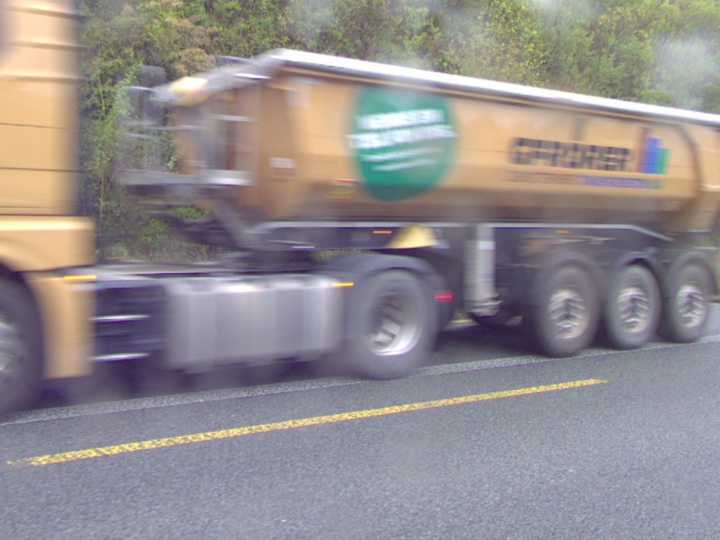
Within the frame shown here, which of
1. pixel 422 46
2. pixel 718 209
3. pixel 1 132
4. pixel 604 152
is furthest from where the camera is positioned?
pixel 718 209

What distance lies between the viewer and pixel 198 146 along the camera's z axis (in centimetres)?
594

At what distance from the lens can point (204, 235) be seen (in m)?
6.03

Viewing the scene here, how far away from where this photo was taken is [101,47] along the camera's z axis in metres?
5.66

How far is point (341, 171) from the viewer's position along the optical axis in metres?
7.42

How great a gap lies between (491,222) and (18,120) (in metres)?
5.71

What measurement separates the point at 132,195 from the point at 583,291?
6.39m

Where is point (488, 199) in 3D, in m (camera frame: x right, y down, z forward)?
(1.39, -0.77, 8.76)

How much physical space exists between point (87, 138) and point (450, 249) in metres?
6.42

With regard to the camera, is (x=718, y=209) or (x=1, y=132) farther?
(x=718, y=209)

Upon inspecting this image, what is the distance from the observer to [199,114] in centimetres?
593

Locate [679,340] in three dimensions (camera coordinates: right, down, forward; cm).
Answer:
(396, 83, 1046)

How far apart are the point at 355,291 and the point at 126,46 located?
11.3 feet

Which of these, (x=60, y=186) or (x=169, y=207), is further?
(x=169, y=207)

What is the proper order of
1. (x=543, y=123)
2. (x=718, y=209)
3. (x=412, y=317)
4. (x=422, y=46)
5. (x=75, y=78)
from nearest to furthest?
(x=75, y=78), (x=422, y=46), (x=412, y=317), (x=543, y=123), (x=718, y=209)

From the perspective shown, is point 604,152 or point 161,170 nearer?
point 161,170

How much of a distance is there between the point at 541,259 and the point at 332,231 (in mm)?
2865

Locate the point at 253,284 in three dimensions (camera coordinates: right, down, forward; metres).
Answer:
(-0.93, 0.13, 6.50)

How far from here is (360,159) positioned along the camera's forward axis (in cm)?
736

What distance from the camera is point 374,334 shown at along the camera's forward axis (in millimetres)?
7434

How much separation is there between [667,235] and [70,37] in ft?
31.4

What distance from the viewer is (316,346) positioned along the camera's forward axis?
6.87 metres

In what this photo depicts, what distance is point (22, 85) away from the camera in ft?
16.6
